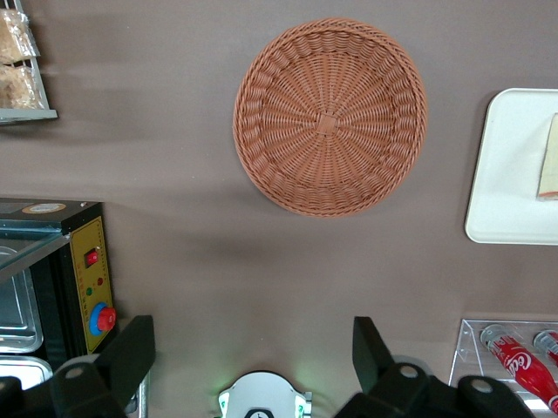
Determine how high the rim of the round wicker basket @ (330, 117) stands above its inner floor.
approximately 1.8 inches
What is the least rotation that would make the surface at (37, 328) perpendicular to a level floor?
approximately 81°
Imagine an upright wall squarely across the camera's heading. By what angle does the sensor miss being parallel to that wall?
approximately 74°
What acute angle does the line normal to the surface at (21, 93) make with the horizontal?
approximately 75°
